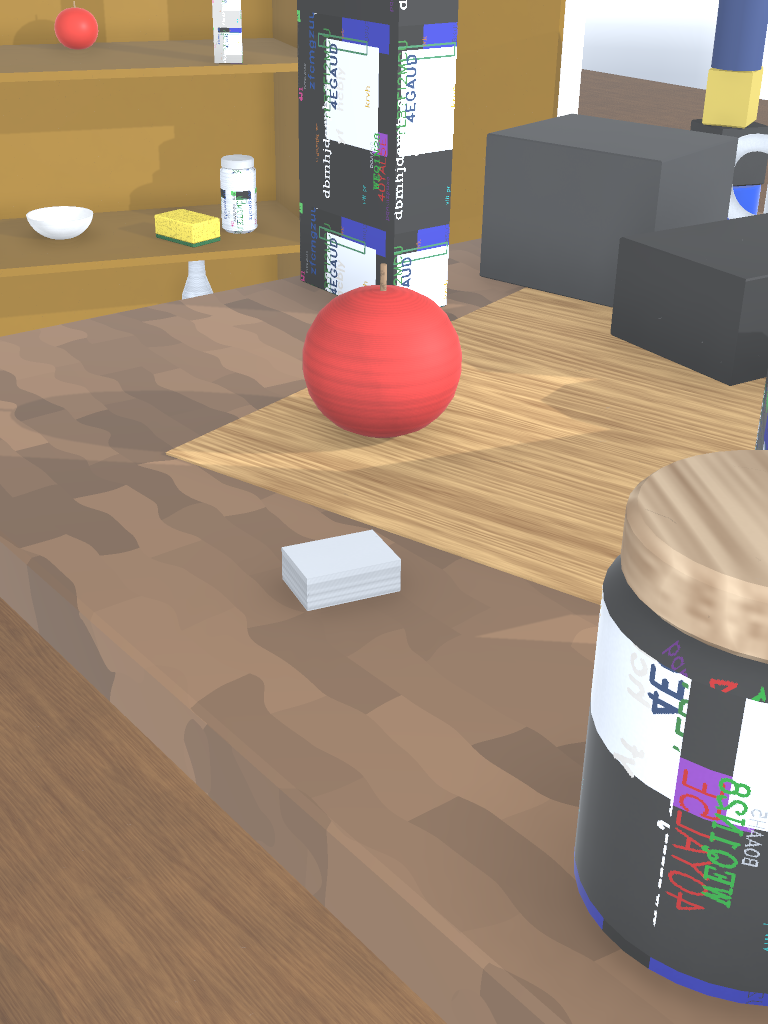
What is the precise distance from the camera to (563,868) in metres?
0.299

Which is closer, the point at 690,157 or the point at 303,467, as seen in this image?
the point at 303,467

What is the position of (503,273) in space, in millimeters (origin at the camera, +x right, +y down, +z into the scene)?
(65, -131, 710)

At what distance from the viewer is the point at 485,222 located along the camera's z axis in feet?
2.316

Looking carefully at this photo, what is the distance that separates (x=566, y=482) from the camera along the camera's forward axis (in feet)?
1.587

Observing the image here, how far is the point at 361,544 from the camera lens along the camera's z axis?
415mm

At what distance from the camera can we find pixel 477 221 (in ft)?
6.630

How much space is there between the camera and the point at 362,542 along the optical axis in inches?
16.38

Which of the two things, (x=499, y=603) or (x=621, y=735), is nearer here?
(x=621, y=735)

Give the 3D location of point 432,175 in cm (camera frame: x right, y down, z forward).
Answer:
(2.4, -16.5, 63.7)

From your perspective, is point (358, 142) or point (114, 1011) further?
point (114, 1011)

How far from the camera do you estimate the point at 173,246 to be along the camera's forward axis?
2.161 meters

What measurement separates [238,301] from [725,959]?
1.603 ft

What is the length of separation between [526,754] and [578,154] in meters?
0.406

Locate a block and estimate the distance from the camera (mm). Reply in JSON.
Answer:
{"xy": [732, 97], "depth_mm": 789}

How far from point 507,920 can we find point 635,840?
0.143 feet

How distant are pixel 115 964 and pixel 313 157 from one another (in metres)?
0.792

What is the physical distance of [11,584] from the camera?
44.4 centimetres
